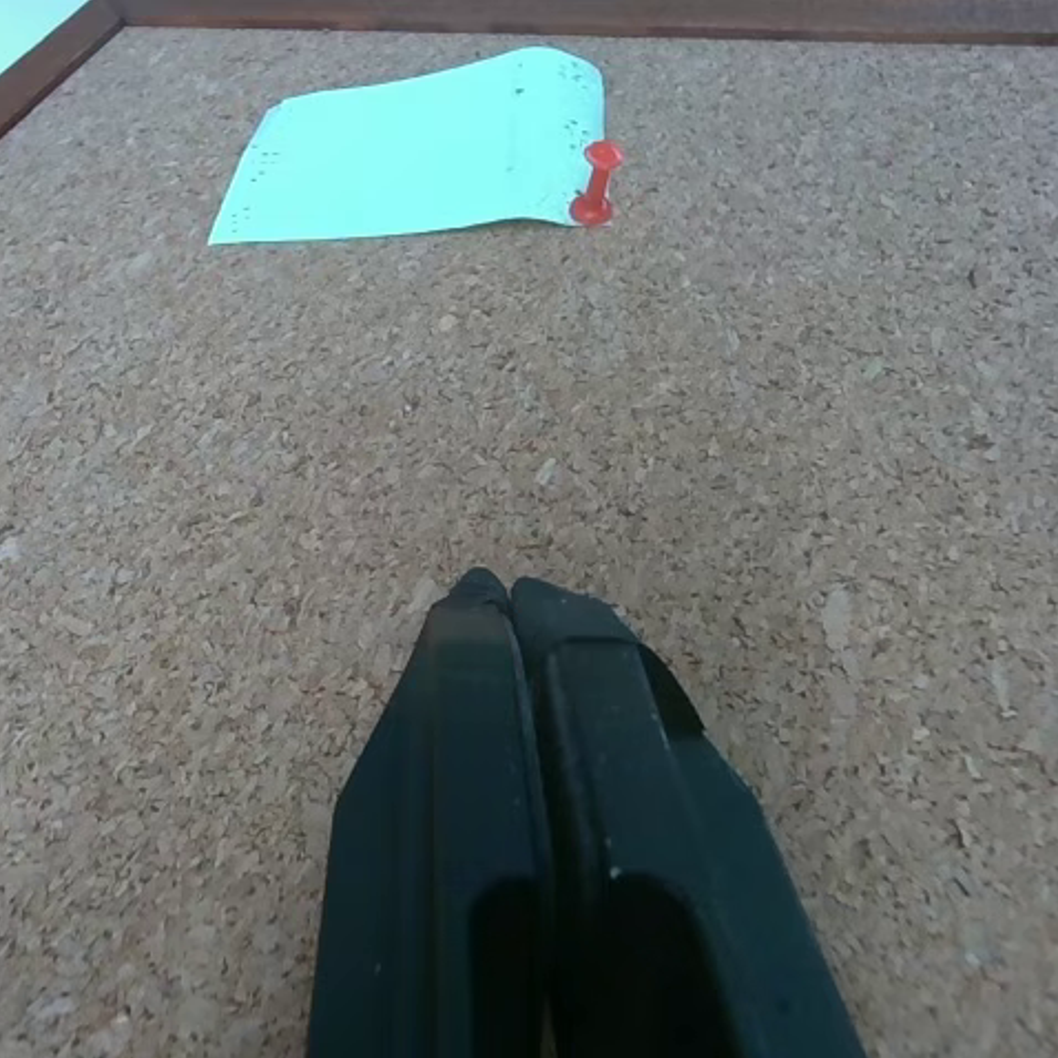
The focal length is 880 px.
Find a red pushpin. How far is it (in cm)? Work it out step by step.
Pixel: (589, 209)
Edges: (588, 224), (606, 139)
Size in the image = √((606 - 588)² + (224 - 139)²) = 87 px
Real size ≈ 1.5 cm
Depth = focal length × real size / size in the image = 880 × 1.5 / 87 = 15.2 cm
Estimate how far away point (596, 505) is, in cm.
11.5
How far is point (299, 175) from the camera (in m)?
0.174
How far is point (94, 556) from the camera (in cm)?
12.0
